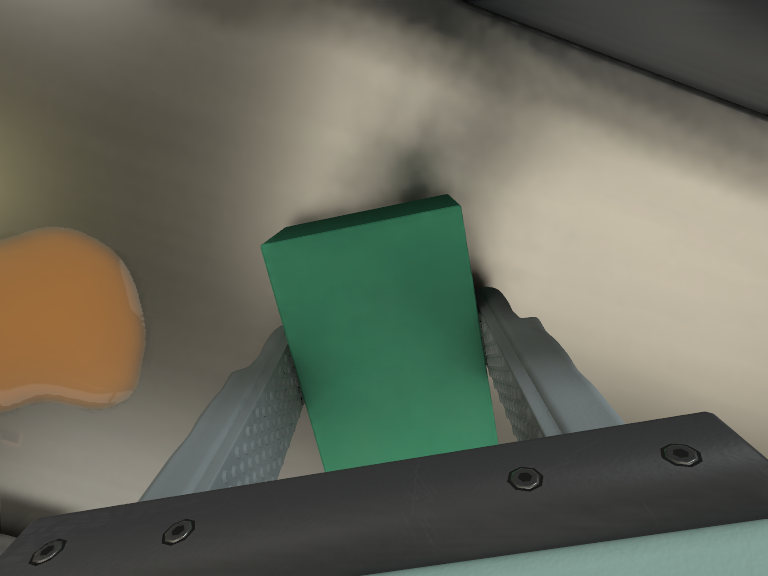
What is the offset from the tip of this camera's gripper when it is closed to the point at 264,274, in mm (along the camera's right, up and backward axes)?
(-50, 24, -3)

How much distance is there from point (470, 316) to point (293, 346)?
0.198ft

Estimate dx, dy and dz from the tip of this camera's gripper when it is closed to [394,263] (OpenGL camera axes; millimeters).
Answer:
(1, 26, 36)

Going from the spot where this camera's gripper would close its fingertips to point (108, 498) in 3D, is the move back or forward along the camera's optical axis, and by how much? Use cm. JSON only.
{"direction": "forward", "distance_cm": 3.8}

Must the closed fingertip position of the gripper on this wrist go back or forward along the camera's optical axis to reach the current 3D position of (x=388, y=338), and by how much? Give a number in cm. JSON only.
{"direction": "back", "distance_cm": 2.8}

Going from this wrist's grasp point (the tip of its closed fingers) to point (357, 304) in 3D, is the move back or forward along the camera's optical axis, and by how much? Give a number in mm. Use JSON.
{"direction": "back", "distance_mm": 32}

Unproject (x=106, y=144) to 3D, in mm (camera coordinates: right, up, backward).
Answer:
(-104, 54, -174)

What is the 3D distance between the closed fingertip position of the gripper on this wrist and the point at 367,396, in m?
0.030

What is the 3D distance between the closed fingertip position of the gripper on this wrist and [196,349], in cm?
8.3

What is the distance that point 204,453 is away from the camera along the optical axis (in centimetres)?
10.6

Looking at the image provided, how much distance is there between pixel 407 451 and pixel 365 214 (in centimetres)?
8.7

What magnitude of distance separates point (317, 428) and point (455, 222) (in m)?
0.088

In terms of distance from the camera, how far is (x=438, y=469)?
0.069 m

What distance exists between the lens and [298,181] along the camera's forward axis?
0.177 meters

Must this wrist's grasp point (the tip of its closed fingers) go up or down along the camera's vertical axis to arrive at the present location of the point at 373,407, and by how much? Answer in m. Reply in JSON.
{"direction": "down", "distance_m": 0.024}

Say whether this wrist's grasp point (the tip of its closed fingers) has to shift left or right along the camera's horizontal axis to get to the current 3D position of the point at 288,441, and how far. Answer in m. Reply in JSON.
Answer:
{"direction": "left", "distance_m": 0.032}

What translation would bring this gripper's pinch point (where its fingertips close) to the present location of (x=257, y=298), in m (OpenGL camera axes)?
(-0.054, 0.014, -0.006)

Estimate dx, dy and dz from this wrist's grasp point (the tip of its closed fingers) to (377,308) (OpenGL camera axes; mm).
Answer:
(-4, 12, 31)

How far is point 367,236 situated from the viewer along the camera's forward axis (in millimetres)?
147

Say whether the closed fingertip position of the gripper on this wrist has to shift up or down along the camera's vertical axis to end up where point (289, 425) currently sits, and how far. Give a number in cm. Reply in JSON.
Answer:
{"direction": "down", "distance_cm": 2.5}
